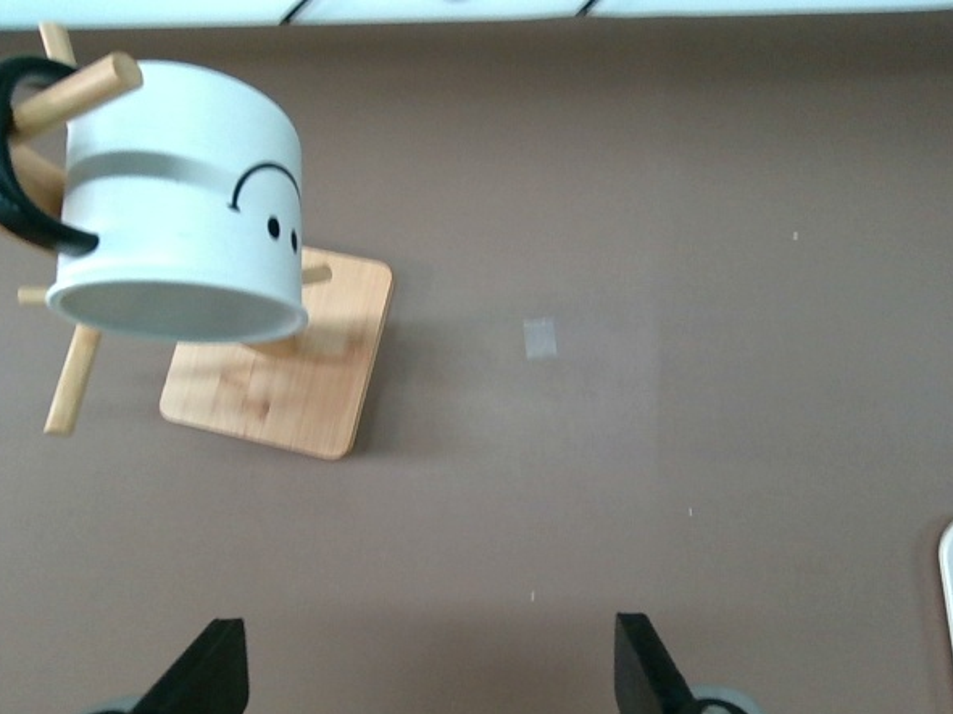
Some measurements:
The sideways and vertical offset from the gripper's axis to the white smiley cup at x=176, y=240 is 9.2 centimetres left and 11.0 centimetres up.
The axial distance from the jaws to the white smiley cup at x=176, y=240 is 5.9 centimetres.
